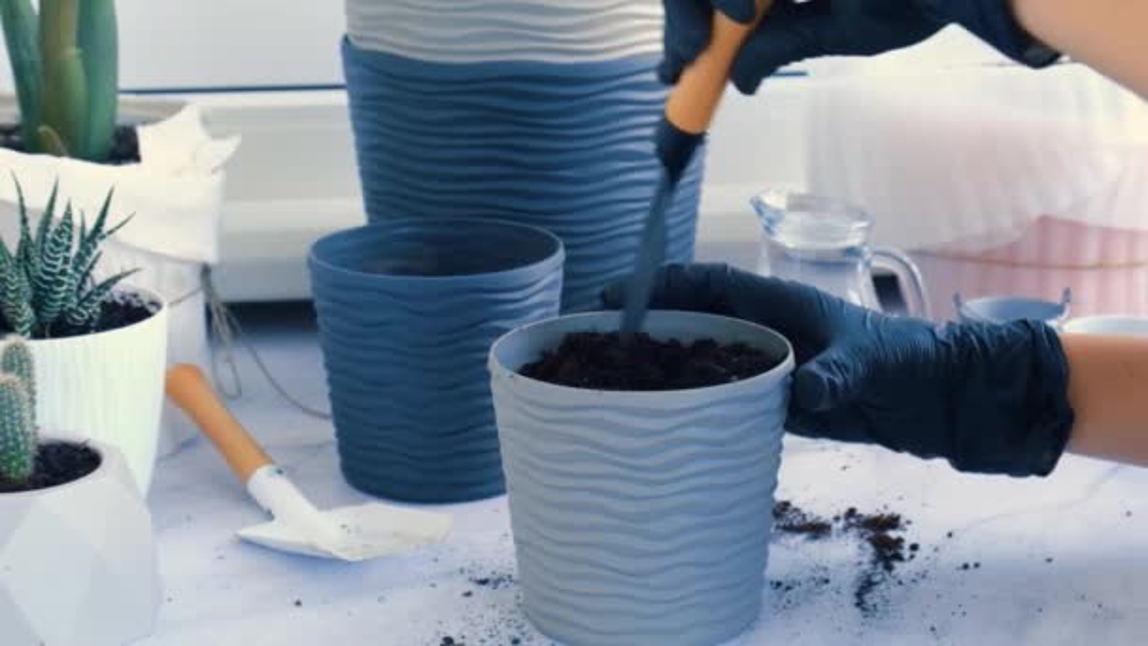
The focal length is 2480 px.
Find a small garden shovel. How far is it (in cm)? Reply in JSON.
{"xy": [287, 501], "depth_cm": 116.3}
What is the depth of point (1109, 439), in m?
1.142
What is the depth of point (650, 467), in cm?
100.8
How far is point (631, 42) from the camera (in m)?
1.219
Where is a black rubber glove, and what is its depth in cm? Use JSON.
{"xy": [899, 371], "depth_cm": 112.4}
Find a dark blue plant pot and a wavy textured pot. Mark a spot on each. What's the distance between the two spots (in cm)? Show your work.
Dark blue plant pot: pixel (520, 153), depth ≈ 121.7 cm
Wavy textured pot: pixel (423, 348), depth ≈ 115.5 cm
Gap across the image ≈ 10.4 cm
Depth gap = 121.7 - 115.5 = 6.2 cm
Straight-line distance = √(gap across the image² + depth gap²) = √(10.4² + 6.2²) = 12.1 cm
